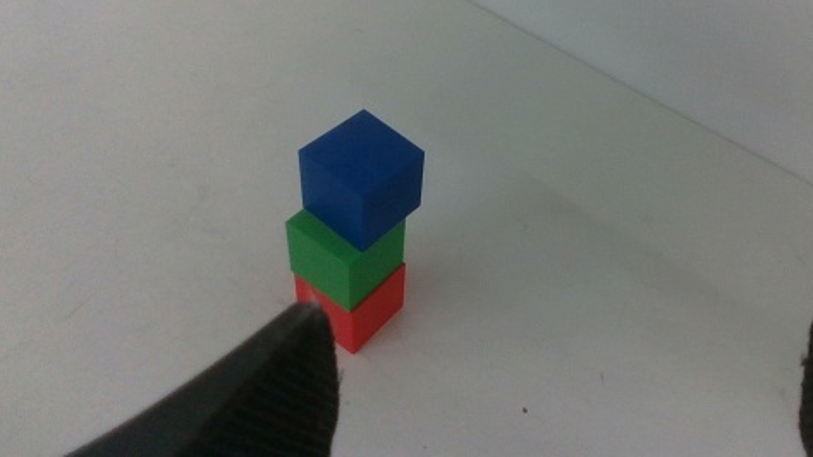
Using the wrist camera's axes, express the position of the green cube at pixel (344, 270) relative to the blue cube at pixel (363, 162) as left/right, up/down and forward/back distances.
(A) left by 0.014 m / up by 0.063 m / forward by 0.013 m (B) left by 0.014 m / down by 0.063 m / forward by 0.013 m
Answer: B
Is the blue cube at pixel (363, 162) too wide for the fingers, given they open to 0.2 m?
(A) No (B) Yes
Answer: A
